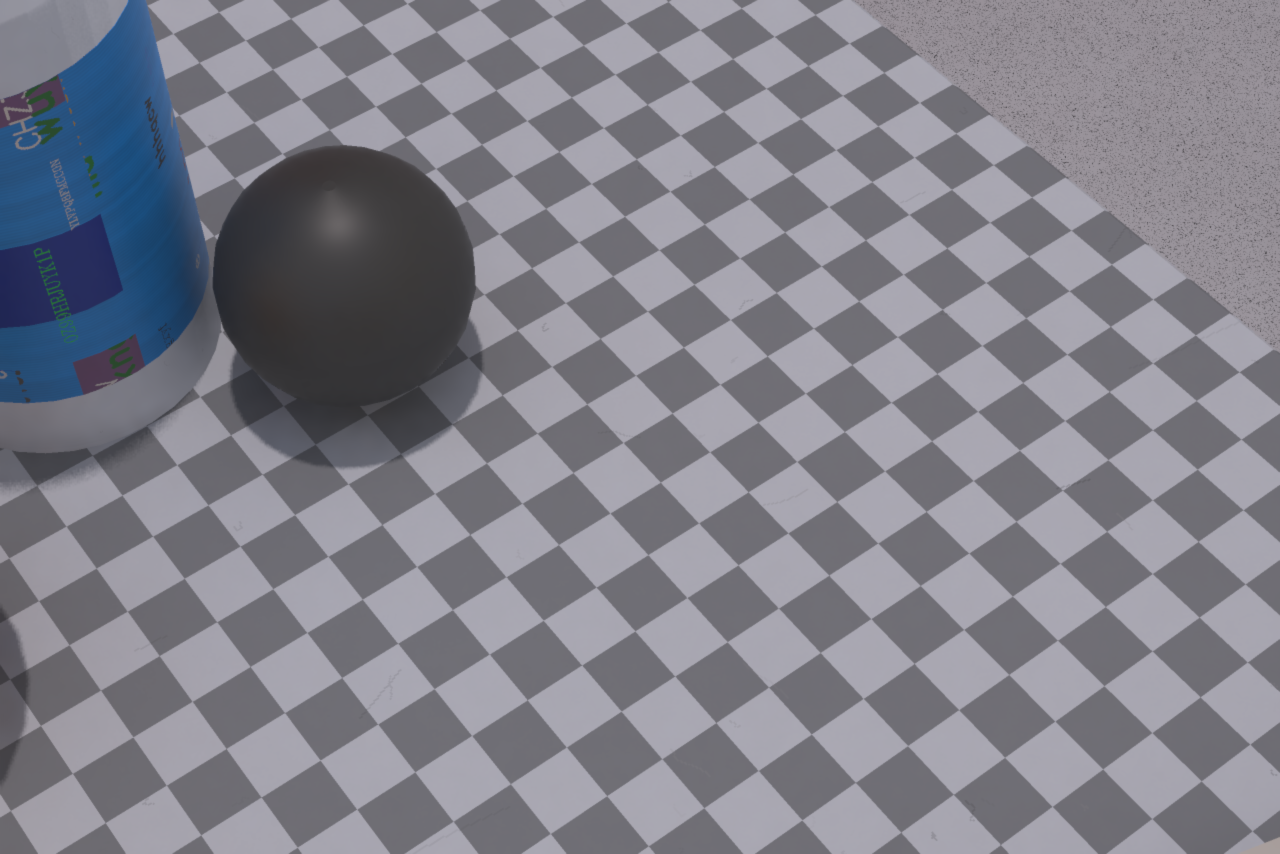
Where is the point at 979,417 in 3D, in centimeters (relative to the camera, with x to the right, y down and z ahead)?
(6.3, -0.2, 40.8)

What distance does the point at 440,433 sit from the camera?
408 mm

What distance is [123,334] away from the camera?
15.32 inches

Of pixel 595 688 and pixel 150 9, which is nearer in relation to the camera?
pixel 595 688

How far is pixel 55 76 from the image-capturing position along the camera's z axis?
34.2 centimetres

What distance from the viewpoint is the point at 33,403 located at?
0.39 meters

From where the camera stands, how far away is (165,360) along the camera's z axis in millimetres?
403

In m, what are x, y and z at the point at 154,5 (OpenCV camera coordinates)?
(-0.106, -0.092, 0.480)

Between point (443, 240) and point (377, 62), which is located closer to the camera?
point (443, 240)

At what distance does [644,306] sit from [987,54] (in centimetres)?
123.7

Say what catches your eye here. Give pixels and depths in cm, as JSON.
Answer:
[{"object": "ball", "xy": [344, 276], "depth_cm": 37.6}]

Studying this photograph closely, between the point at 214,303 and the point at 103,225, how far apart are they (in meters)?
0.05

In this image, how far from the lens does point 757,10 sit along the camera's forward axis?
47.7cm

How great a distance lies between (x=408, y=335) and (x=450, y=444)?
30 millimetres

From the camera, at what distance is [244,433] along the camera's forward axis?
1.339 ft

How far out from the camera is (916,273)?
0.43 m

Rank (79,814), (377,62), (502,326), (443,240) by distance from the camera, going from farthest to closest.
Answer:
(377,62) → (502,326) → (443,240) → (79,814)

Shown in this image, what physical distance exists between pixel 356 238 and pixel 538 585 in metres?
0.07
